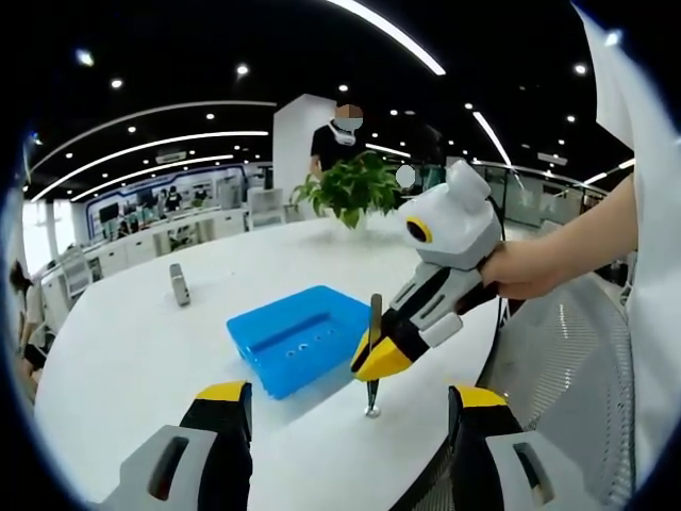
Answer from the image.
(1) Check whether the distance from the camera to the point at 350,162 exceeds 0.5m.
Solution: yes
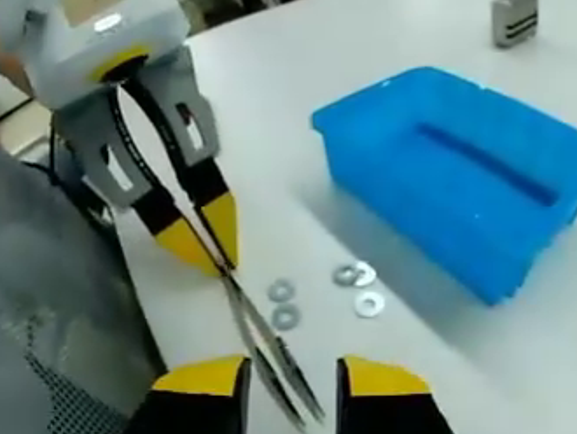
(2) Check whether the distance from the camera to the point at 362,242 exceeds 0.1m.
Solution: yes
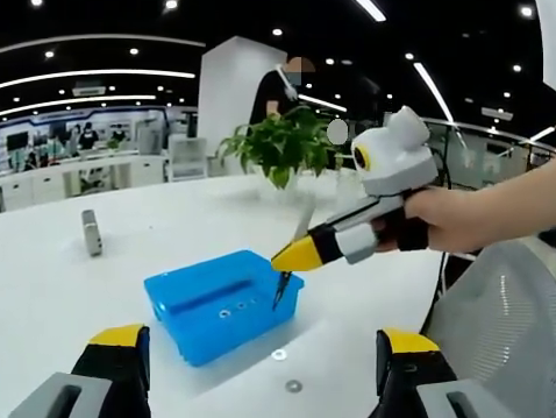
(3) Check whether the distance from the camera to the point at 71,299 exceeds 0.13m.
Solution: yes
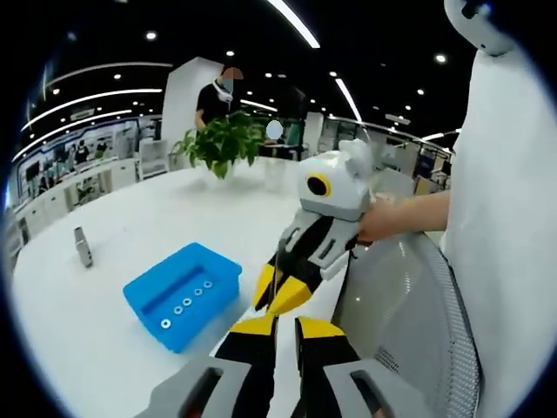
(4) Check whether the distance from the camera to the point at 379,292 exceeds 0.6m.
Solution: no
